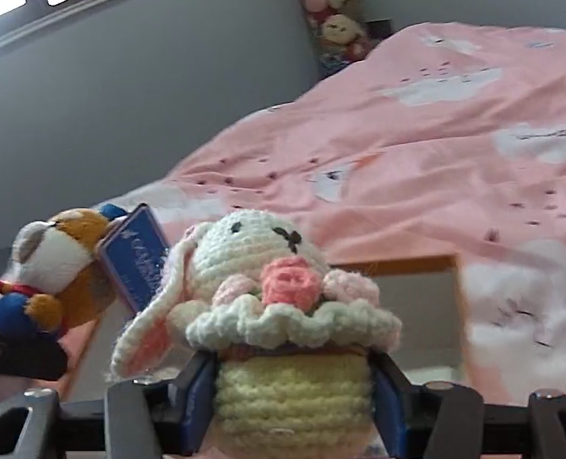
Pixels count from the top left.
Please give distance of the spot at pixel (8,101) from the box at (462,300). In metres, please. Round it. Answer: Going straight from the spot at pixel (8,101) to the box at (462,300) covers 1.48 m.
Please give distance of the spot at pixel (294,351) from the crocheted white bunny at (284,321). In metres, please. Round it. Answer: Going straight from the spot at pixel (294,351) to the crocheted white bunny at (284,321) covers 0.01 m.
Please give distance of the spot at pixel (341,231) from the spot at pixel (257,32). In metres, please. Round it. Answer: Going straight from the spot at pixel (341,231) to the spot at pixel (257,32) covers 1.74 m.
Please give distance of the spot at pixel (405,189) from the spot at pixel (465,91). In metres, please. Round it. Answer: Going straight from the spot at pixel (405,189) to the spot at pixel (465,91) covers 0.32 m.
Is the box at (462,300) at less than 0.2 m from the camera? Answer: No.
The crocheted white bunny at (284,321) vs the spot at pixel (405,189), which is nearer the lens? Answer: Checking the crocheted white bunny at (284,321) against the spot at pixel (405,189), the one with less depth is the crocheted white bunny at (284,321).
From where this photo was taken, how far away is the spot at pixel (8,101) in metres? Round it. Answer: The camera is separated from the spot at pixel (8,101) by 1.36 m.
